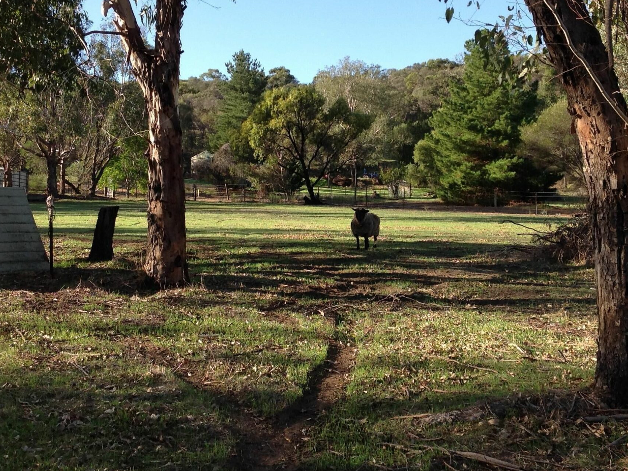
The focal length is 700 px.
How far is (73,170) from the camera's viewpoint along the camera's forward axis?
194ft

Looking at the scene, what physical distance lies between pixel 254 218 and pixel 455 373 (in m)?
24.9

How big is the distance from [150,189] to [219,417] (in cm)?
623

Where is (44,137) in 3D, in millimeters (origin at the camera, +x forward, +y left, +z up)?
(43402, 16465, 6018)

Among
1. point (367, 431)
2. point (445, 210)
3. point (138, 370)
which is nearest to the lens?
point (367, 431)

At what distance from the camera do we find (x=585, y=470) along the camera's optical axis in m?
4.55

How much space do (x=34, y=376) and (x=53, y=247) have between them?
9346 mm

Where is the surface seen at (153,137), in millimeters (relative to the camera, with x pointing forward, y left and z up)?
(10785, 2452, 1503)

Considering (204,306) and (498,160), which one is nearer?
(204,306)

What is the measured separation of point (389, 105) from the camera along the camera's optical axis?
73.8 m

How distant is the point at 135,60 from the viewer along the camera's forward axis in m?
10.7

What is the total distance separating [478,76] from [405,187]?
43.0ft

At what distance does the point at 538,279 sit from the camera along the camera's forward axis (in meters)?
13.2

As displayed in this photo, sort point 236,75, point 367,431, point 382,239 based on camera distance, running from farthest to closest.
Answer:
point 236,75 > point 382,239 > point 367,431

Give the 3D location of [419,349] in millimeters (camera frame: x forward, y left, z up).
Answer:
(7627, -1143, -1226)

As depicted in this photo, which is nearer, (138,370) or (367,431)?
(367,431)

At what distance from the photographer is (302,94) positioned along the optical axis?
45387 millimetres

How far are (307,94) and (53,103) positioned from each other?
1551 cm

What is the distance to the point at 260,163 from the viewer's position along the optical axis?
5186 cm

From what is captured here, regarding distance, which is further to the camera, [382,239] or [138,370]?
[382,239]

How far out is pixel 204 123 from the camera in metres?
78.8

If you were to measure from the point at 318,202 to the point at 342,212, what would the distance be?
9675 millimetres

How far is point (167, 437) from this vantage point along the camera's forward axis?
16.2 ft
